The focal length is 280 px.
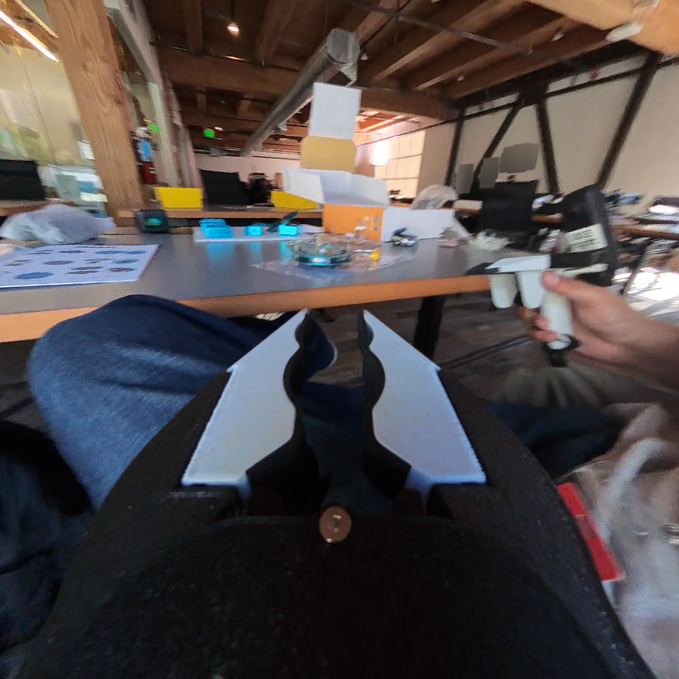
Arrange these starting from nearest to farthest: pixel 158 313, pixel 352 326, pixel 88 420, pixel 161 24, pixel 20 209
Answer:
pixel 88 420 < pixel 158 313 < pixel 20 209 < pixel 352 326 < pixel 161 24

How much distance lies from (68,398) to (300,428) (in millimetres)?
211

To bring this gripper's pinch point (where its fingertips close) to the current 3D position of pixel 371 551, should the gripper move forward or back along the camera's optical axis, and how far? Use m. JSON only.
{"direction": "back", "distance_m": 0.105}

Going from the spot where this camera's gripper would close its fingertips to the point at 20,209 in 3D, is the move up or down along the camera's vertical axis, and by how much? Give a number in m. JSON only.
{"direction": "up", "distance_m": 0.592}

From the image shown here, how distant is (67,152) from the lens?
3353mm

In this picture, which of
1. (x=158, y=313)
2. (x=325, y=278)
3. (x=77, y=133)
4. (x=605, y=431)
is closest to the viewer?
(x=158, y=313)

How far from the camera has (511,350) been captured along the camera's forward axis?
5.860ft

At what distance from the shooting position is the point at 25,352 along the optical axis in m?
1.510

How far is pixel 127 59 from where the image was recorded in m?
3.952

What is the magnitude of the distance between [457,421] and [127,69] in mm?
6270

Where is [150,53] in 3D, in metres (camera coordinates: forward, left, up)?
(4.592, 3.047, 4.608)

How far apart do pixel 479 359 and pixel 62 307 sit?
70.31 inches

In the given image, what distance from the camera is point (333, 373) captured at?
1.545 meters

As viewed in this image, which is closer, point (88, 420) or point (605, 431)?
point (88, 420)

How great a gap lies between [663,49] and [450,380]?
6900 mm

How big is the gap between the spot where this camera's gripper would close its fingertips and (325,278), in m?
0.322

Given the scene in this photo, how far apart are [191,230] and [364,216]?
535 mm

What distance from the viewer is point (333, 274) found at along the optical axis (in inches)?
19.02

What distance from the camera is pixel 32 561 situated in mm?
220

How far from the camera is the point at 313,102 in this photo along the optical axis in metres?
1.426

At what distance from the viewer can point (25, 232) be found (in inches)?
22.96

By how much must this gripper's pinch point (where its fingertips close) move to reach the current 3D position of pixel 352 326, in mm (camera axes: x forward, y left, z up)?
(1948, -95, 83)

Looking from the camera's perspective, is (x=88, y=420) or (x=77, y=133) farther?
(x=77, y=133)

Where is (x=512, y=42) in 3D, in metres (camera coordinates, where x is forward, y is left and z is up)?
(4.472, -2.718, 4.661)

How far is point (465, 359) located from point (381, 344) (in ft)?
5.692

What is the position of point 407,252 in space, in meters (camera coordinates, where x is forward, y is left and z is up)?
(0.680, -0.162, 0.207)
